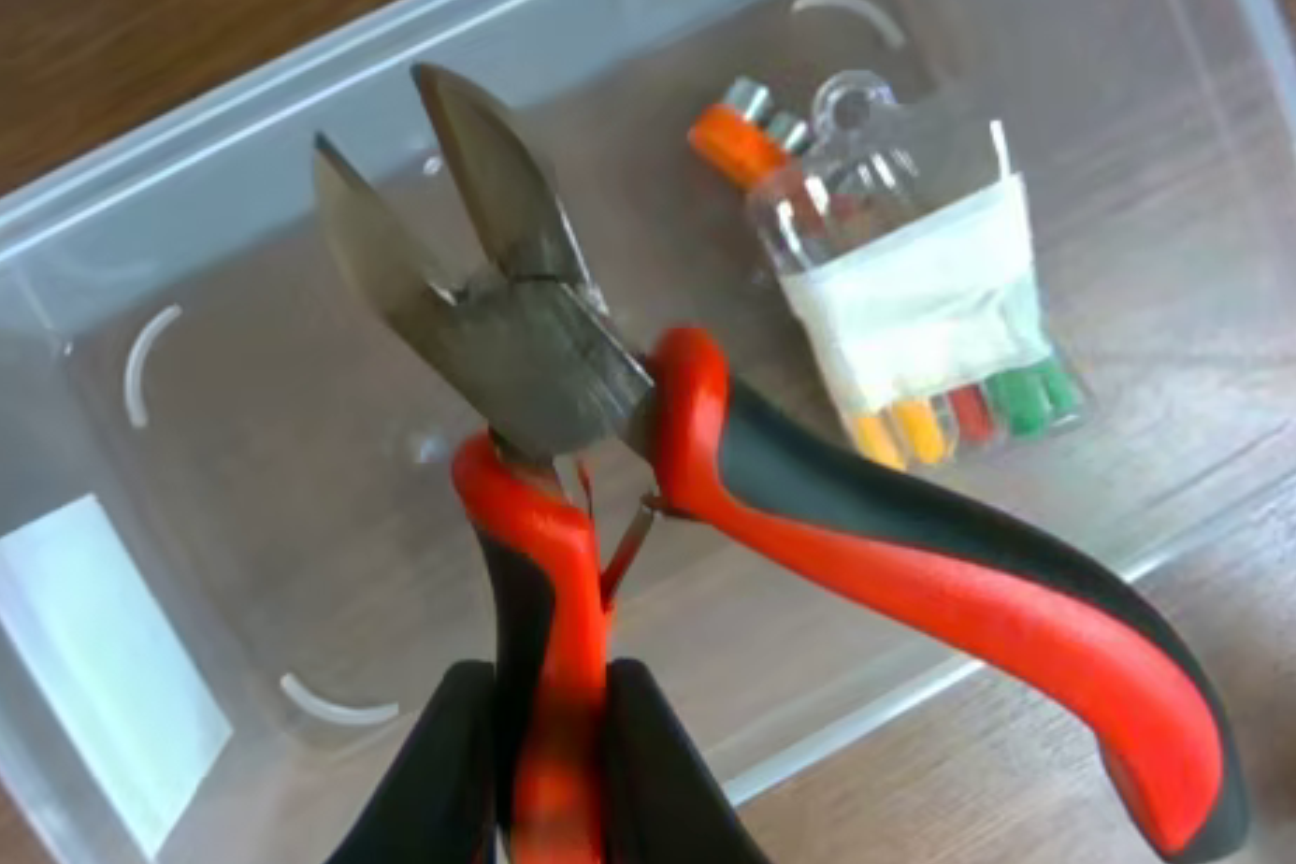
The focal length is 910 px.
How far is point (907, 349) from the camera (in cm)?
25.5
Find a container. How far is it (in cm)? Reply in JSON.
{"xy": [136, 430], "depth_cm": 28.1}
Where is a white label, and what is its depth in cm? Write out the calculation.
Location: (65, 593)
Opposite edges: (28, 526), (189, 800)
Size in the image = √((189 - 28)² + (800 - 526)²) = 318 px
Physical size ≈ 8.0 cm
Depth = focal length × physical size / size in the image = 910 × 8.0 / 318 = 22.9 cm
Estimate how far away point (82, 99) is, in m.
0.273
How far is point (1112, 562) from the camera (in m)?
0.321
